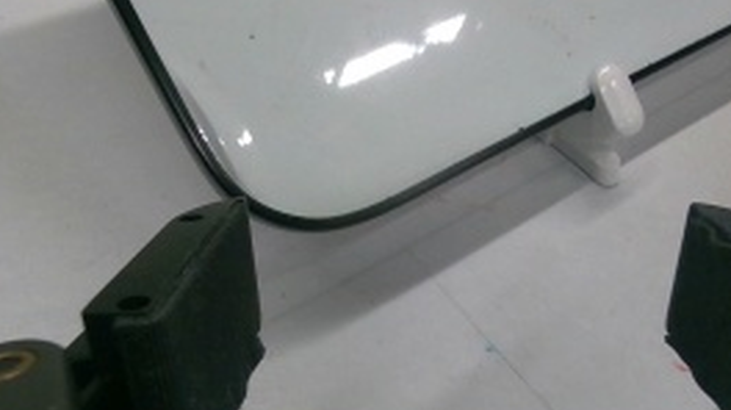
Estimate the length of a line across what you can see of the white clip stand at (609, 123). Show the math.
Real span ≈ 3.0 cm
Opposite edges: (578, 164), (634, 91)
Span in pixels = sqrt((634 - 578)^2 + (164 - 91)^2) = 92 px
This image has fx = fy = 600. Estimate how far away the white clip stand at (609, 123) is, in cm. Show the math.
Depth = focal length * real span / span in pixels = 600 * 3.0 / 92 = 19.6 cm
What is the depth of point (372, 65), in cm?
15.4
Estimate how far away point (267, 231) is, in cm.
18.9
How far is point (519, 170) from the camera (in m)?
0.208
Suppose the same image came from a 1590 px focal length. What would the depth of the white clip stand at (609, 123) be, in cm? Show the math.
Depth = focal length * real span / span in pixels = 1590 * 3.0 / 92 = 51.8 cm
